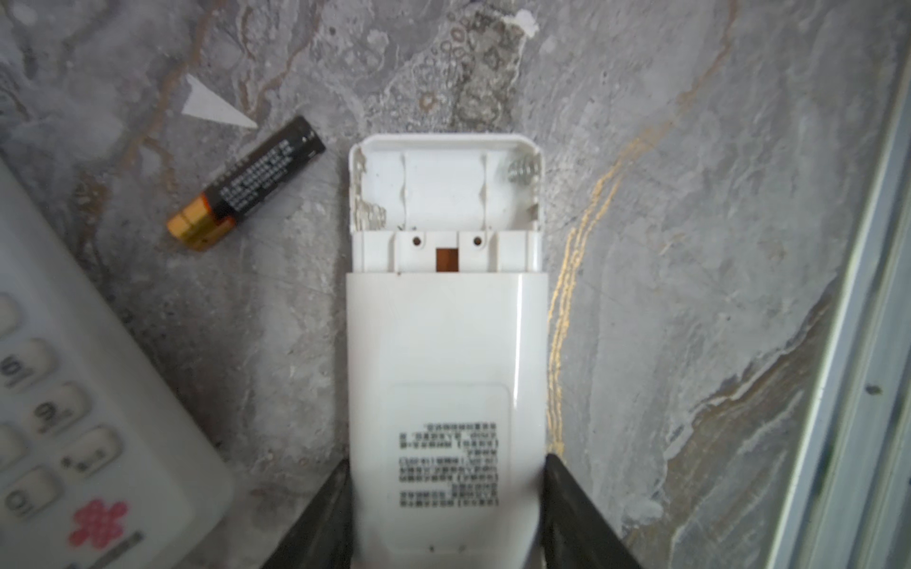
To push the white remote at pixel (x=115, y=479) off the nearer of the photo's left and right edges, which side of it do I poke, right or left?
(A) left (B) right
(B)
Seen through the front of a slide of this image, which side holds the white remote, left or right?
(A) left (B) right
(A)
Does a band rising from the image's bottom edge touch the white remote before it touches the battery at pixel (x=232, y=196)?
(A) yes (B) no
(A)
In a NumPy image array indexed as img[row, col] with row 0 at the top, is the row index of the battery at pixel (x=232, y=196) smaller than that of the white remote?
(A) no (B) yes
(B)
